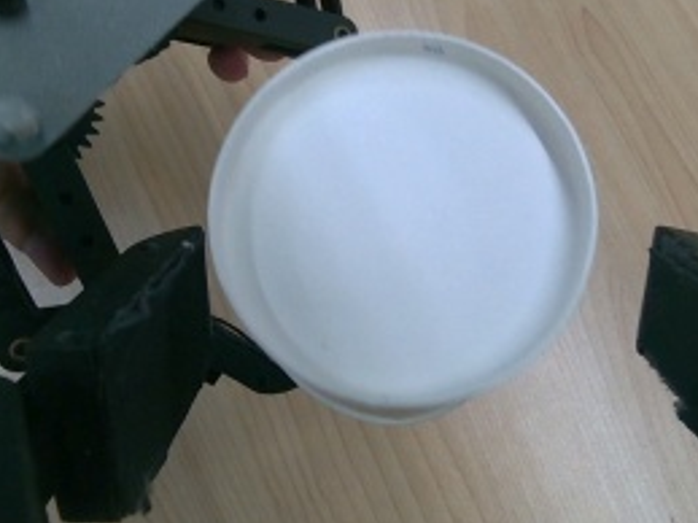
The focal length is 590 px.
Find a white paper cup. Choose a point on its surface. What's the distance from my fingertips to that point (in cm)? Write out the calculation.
Where the fingertips would meet: at (419, 271), depth: about 11.2 cm
White paper cup: at (405, 206), depth: about 8.8 cm
Ahead = object depth - fingertip depth = 8.8 - 11.2 = -2.4 cm
Right of the fingertips: about -0.4 cm
Down from the fingertips: about -1.1 cm
Straight-line distance = sqrt(ahead^2 + right^2 + down^2) = sqrt((-2.4)^2 + (-0.4)^2 + (-1.1)^2) = 2.7 cm
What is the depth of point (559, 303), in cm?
8.5
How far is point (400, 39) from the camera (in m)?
0.092
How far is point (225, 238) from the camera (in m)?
0.085
